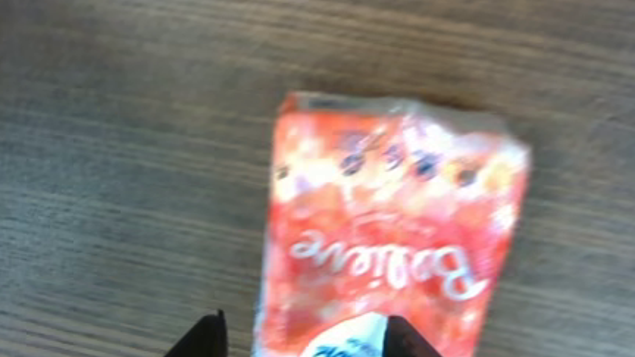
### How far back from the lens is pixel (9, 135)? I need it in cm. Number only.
13.5

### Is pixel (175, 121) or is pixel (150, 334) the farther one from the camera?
pixel (150, 334)

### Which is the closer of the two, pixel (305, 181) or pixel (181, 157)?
pixel (305, 181)

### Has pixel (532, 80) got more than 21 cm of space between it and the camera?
no

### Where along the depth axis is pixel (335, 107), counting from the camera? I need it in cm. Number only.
10.3

